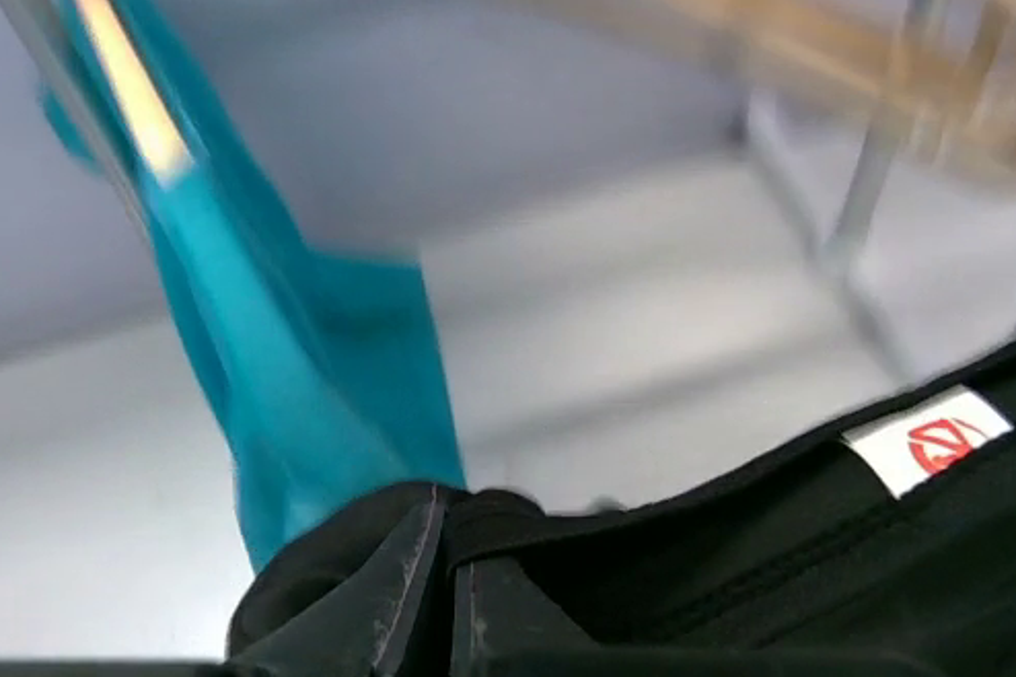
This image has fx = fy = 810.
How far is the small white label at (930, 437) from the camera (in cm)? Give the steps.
Physical size ≈ 1.4 cm
Edge pixels: (914, 410), (948, 466)
Size in pixels = √((948 − 914)² + (466 − 410)²) = 66 px
Distance from the camera = focal length × physical size ÷ size in pixels = 810 × 1.4 ÷ 66 = 17.2 cm
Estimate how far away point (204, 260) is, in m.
0.30
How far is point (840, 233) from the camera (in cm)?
67.6
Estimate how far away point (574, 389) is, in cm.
67.9
